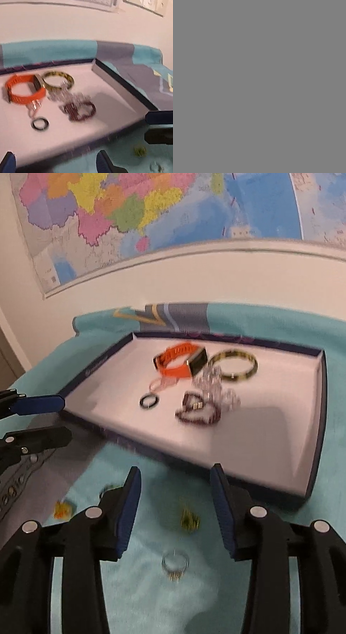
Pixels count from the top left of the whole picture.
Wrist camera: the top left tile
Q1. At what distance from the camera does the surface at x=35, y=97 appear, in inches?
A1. 8.9 inches

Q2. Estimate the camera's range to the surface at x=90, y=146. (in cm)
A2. 17.2 centimetres

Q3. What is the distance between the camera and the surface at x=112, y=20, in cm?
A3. 45.6 centimetres

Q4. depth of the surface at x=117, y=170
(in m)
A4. 0.087 metres

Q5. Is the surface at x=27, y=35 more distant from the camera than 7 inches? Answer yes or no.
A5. yes

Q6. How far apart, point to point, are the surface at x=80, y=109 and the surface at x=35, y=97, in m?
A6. 0.072 metres

